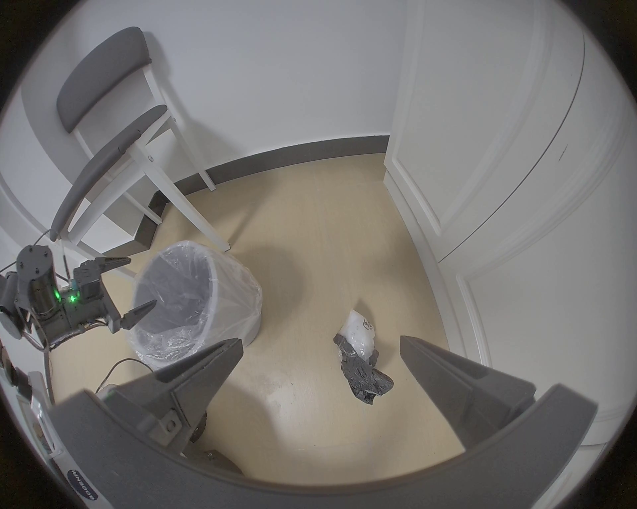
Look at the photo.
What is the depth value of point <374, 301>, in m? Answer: about 0.443 metres
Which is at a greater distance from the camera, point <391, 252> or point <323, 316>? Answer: point <391, 252>
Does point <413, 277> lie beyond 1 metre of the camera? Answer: no
